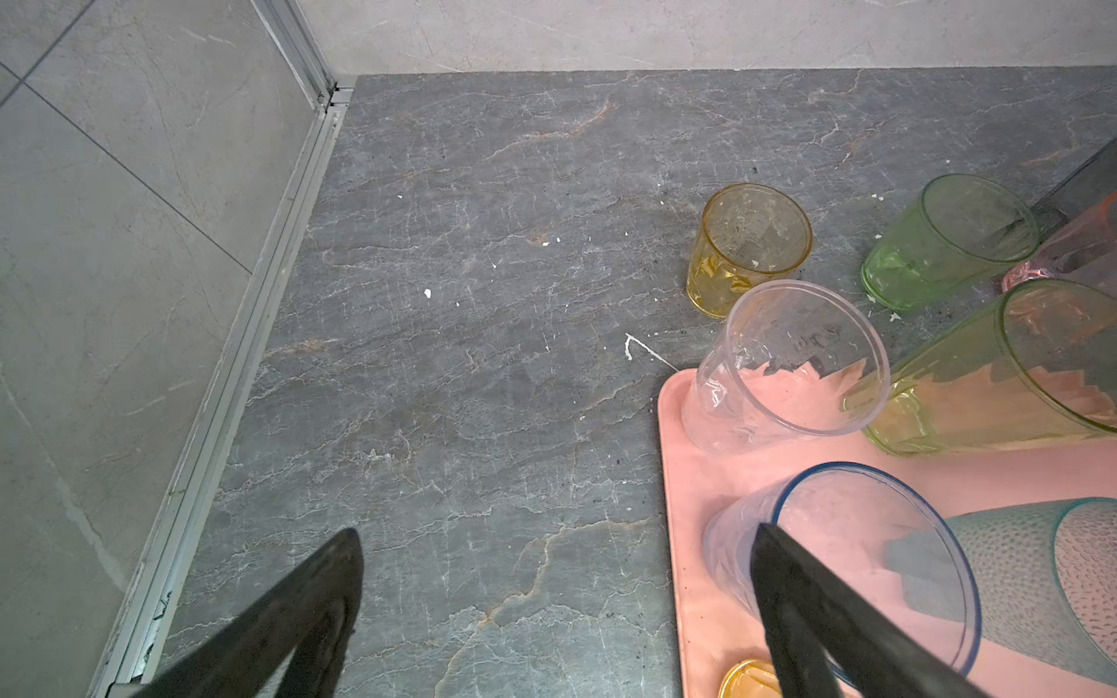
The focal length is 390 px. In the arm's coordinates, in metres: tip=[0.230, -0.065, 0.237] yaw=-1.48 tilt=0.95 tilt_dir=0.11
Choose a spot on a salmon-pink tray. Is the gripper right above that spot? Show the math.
Salmon-pink tray: at (983, 481)
Going straight down, the gripper lands at: (561, 554)
Gap right in the picture: about 0.335 m
Gap up in the picture: about 0.046 m
Picture right, in the arm's axes = (cos(yaw), sin(yaw)) = (cos(-1.48), sin(-1.48)) = (0.091, -0.996)
Picture up, in the arm's axes = (-sin(yaw), cos(yaw)) = (0.996, 0.091)
Move = gap right * picture right + gap up * picture up = 0.335 * (0.091, -0.996) + 0.046 * (0.996, 0.091) = (0.076, -0.329) m
Target = tip + move = (0.230, -0.065) + (0.076, -0.329) = (0.306, -0.394) m
Length of the move = sqrt(0.076^2 + (-0.329)^2) = 0.338 m
Lined up (within 0.02 m)? 0.338 >= 0.02, so no
